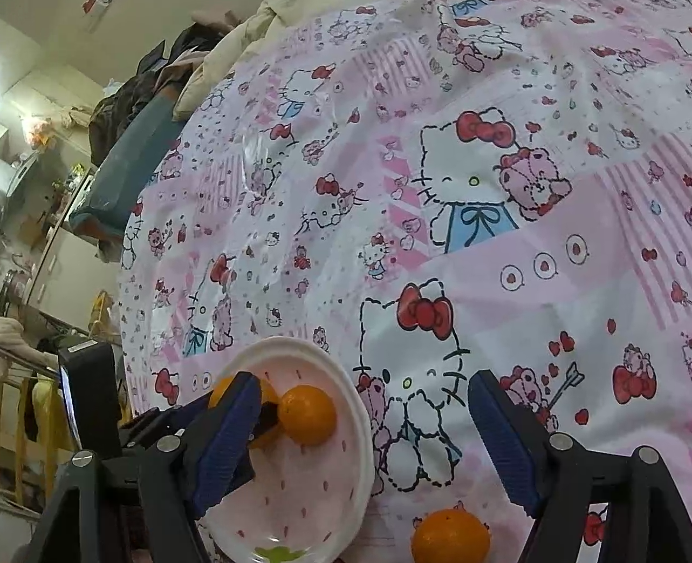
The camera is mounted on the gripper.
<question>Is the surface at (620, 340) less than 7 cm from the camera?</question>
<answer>no</answer>
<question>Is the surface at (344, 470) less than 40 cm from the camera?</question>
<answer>yes</answer>
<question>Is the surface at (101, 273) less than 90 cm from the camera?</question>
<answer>no</answer>
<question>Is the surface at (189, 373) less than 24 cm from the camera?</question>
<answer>no</answer>
